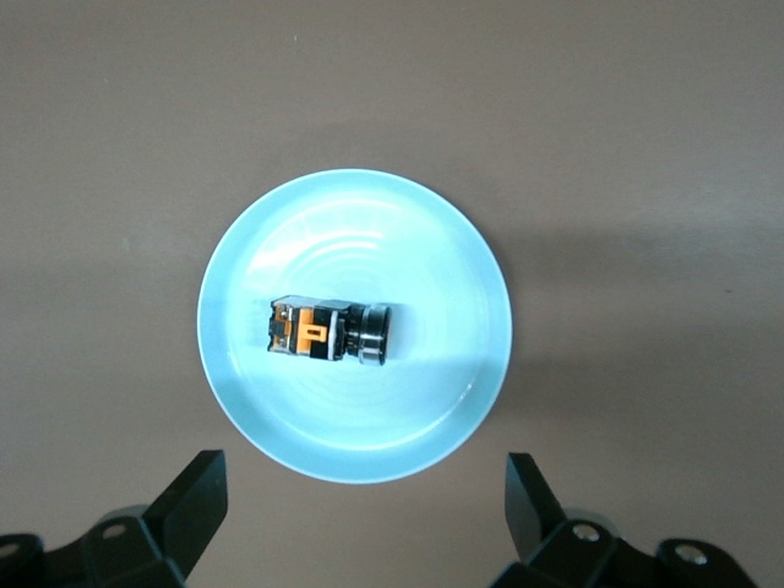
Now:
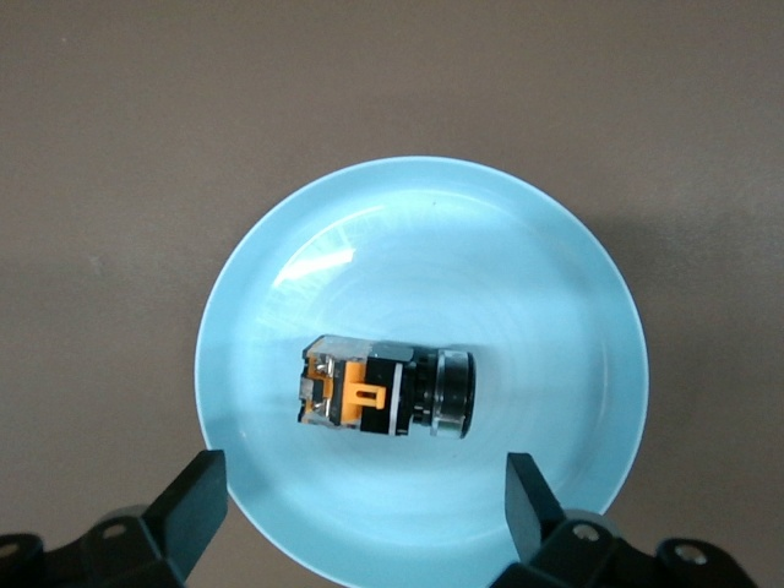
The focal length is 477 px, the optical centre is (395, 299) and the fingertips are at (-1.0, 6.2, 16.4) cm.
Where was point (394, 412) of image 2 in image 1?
[331, 343]
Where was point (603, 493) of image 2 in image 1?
[479, 413]
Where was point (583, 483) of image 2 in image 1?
[467, 407]
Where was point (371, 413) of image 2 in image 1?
[317, 345]
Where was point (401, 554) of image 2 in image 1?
[344, 454]
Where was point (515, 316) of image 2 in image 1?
[426, 285]
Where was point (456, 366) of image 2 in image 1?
[376, 314]
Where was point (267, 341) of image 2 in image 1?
[250, 299]
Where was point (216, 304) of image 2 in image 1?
[212, 272]
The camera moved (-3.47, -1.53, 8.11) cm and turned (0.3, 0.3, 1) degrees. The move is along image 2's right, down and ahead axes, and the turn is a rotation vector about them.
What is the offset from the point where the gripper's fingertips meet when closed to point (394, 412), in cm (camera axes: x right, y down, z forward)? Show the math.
Match in image 1: (331, 343)
Lens distortion: small
With the camera's turn undone = (331, 343) rotated by (-0.3, -0.3, -1) degrees = (329, 347)
Disparity in x = 329 - 394 = -65 px
Pixels from centre = 329 - 395 = -66 px
Depth = (focal length * move right - pixels from centre * move ahead) / disparity = (477 * (-3.47) - (-66) * 8.11) / (-65) = (-1655.19 - (-535.26)) / (-65) = -1119.93 / (-65) = 17.2 cm
Right of the camera = (x - centre x) * depth / focal length = (394 - 395) * 17.2 / 477 = 0.0 cm
Down from the camera = (y - centre y) * depth / focal length = (412 - 299) * 17.2 / 477 = 4.1 cm
From the fingertips = (right, down, depth) - fingertips = (0.0, 4.1, 17.2) - (-1.0, 6.2, 16.4) = (1.0, -2.1, 0.8) cm
Is that point where the fingertips would close? no
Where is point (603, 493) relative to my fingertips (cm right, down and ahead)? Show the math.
Match in image 1: (479, 413)
Lens distortion: small
With the camera's turn undone = (479, 413) rotated by (-0.3, -0.3, -1) degrees = (479, 414)
Disparity in x = 479 - 603 = -124 px
Pixels from centre = 479 - 395 = 84 px
Depth = (focal length * move right - pixels from centre * move ahead) / disparity = (477 * (-3.47) - 84 * 8.11) / (-124) = (-1655.19 - 681.24) / (-124) = -2336.43 / (-124) = 18.8 cm
Right of the camera = (x - centre x) * depth / focal length = (603 - 395) * 18.8 / 477 = 8.2 cm
Down from the camera = (y - centre y) * depth / focal length = (493 - 299) * 18.8 / 477 = 7.6 cm
From the fingertips = (right, down, depth) - fingertips = (8.2, 7.6, 18.8) - (-1.0, 6.2, 16.4) = (9.2, 1.4, 2.4) cm
Is that point where the fingertips would close? no
